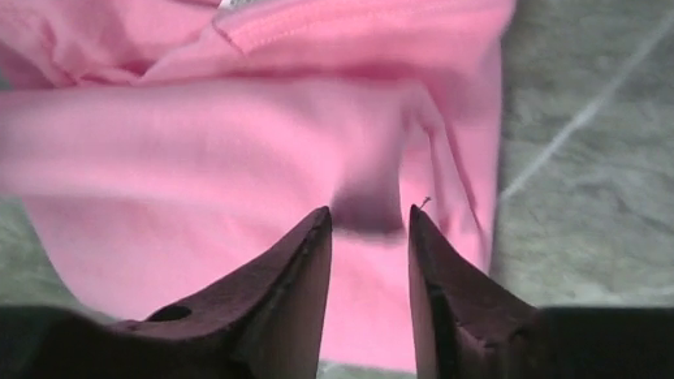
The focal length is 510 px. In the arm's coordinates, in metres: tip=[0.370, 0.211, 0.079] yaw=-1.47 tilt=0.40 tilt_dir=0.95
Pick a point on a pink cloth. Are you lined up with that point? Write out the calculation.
Pink cloth: pixel (169, 130)
Going straight down, the gripper lands at: (391, 178)
Error right in the picture ≈ -0.090 m
Error up in the picture ≈ -0.001 m
Picture right, in the arm's axes = (cos(yaw), sin(yaw)) = (cos(-1.47), sin(-1.47)) = (0.101, -0.995)
Picture up, in the arm's axes = (-sin(yaw), cos(yaw)) = (0.995, 0.101)
Move = error right · picture right + error up · picture up = -0.090 · (0.101, -0.995) + (-0.001) · (0.995, 0.101) = (-0.010, 0.089) m
Target = tip + move = (0.370, 0.211) + (-0.010, 0.089) = (0.360, 0.300) m
Distance to move = √((-0.010)² + 0.089²) = 0.090 m
Lined up (within 0.02 m)? 0.090 ≥ 0.02, so no
